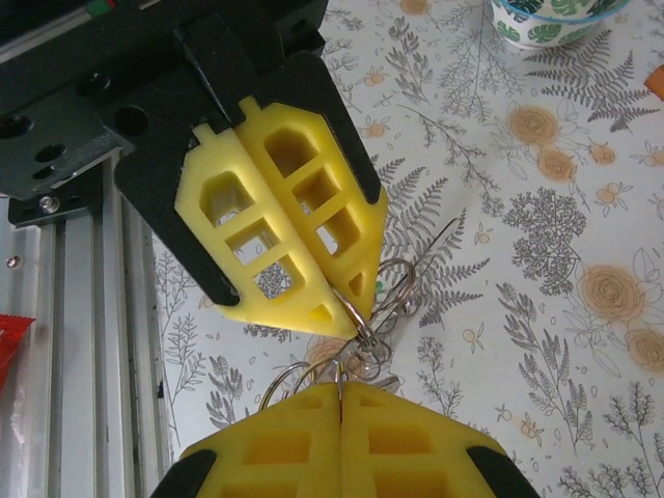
- viewer distance to the spot at (165, 208): 3 in
- the spot at (126, 409) depth value: 10 in
- distance the spot at (126, 409) to the spot at (210, 93): 10 in
